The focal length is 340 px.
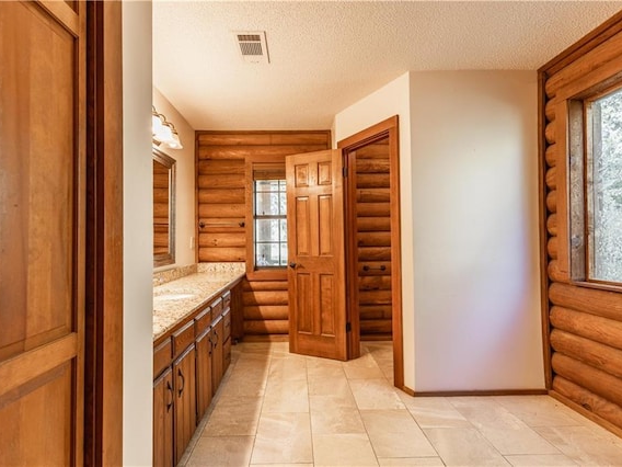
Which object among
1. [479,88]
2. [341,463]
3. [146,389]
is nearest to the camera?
[146,389]

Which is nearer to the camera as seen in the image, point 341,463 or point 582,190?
point 341,463

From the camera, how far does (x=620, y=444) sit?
2.08 metres

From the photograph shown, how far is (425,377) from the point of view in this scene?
2.70 metres

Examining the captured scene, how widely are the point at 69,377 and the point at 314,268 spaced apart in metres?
2.85

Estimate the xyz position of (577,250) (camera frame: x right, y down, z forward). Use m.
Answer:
(1.88, 0.12, 2.46)

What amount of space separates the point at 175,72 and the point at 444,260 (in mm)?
2624

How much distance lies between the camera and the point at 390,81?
9.58ft

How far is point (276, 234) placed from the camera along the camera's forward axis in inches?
168

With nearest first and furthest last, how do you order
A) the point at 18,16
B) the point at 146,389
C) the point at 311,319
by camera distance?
the point at 18,16 < the point at 146,389 < the point at 311,319

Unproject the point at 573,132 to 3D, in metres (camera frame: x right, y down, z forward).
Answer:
(1.86, -0.72, 2.47)

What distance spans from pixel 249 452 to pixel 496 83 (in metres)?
3.18

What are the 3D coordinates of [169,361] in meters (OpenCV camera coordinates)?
(-0.69, 0.62, 1.62)

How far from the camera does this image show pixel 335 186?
3473 millimetres

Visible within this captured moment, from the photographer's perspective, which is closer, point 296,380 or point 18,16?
point 18,16

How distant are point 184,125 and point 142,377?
10.7 feet

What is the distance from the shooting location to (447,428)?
224 centimetres

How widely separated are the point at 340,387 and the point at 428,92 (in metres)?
2.51

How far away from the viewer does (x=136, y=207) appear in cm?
110

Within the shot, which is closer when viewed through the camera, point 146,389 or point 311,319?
point 146,389

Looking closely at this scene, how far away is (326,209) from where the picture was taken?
354 centimetres

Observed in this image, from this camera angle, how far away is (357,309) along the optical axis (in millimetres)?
3612

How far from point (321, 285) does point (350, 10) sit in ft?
7.97
